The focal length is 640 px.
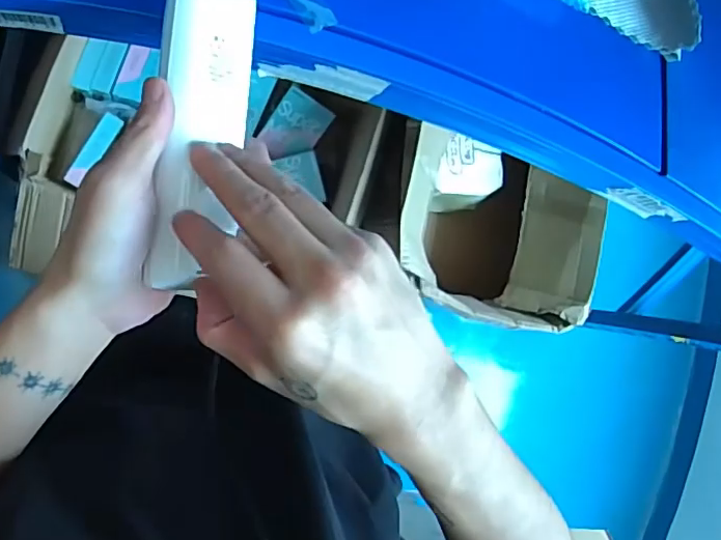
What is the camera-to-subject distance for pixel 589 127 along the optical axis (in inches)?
17.03

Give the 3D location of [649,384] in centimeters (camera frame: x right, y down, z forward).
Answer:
(95.6, 29.8, 186.9)

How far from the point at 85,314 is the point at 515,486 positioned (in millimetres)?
236

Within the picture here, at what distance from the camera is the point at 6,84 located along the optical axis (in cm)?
112.3

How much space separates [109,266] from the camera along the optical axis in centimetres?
26.1

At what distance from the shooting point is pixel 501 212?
1396mm

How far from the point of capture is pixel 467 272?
1.43 metres

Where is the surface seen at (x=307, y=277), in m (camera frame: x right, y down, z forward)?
(-0.021, 0.003, 0.249)

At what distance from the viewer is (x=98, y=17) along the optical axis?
0.35 meters

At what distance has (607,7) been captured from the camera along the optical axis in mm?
438

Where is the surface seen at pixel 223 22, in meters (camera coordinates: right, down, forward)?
(-0.058, -0.124, 0.298)

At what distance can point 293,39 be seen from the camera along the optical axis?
1.194 ft

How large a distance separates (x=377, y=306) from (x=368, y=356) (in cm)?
2.0

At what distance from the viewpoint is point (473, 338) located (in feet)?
5.22
